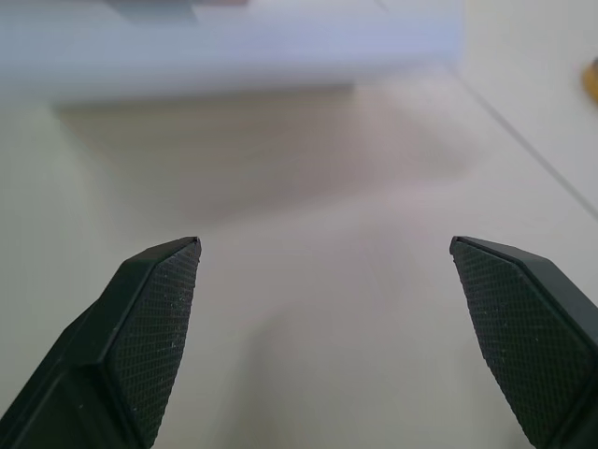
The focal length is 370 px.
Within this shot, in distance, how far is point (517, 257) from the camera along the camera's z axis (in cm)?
7.5

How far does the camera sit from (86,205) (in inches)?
6.06

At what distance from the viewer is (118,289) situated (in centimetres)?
6.7

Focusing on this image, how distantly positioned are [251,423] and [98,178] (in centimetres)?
12.2

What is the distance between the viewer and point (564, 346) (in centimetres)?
6.1

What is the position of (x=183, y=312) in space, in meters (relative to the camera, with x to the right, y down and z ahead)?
(-0.026, 0.021, 0.087)

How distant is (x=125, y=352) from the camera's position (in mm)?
60

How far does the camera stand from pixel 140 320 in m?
0.065

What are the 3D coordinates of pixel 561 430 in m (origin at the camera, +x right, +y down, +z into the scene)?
(0.045, 0.035, 0.061)

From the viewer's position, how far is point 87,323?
6.0 cm

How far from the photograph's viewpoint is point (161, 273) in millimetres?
74

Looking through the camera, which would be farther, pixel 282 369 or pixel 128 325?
pixel 282 369

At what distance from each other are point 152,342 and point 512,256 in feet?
0.243

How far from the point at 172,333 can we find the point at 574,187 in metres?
0.249

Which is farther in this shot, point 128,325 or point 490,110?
point 490,110

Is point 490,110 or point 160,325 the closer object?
point 160,325

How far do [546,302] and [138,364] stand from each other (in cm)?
7.3

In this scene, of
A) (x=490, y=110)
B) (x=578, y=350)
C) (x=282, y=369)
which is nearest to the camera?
(x=578, y=350)

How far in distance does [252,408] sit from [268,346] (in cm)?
1.9

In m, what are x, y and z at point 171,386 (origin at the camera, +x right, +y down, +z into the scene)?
(-0.025, 0.034, 0.076)

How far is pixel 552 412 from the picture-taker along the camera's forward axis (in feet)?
0.206

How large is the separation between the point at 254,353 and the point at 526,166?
0.207 meters

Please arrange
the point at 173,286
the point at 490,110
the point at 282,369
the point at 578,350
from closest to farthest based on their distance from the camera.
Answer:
the point at 578,350, the point at 173,286, the point at 282,369, the point at 490,110
